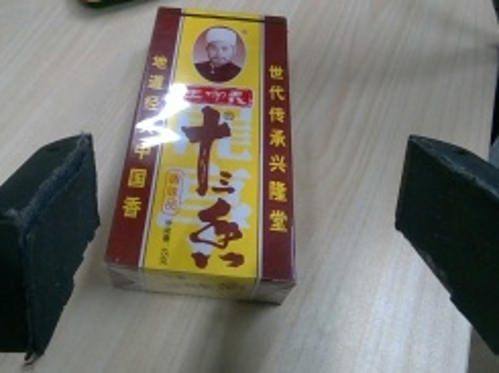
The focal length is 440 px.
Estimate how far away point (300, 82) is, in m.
0.21
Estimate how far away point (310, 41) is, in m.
0.23
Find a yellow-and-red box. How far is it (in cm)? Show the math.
Location: (202, 227)
Endpoints: (129, 145), (289, 160)
Apparent size = √((289 − 129)² + (160 − 145)²) = 161 px
Physical size ≈ 5.6 cm
Depth = focal length × physical size ÷ apparent size = 440 × 5.6 ÷ 161 = 15.3 cm
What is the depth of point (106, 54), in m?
0.21
